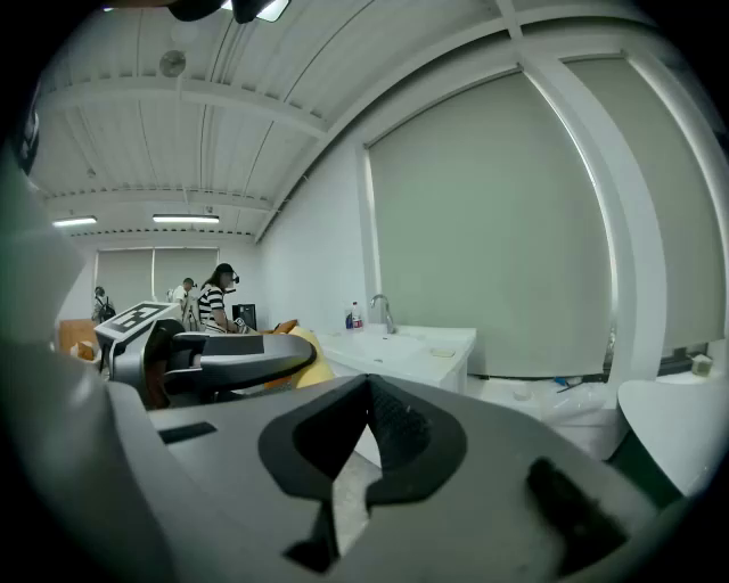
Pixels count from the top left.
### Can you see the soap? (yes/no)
yes

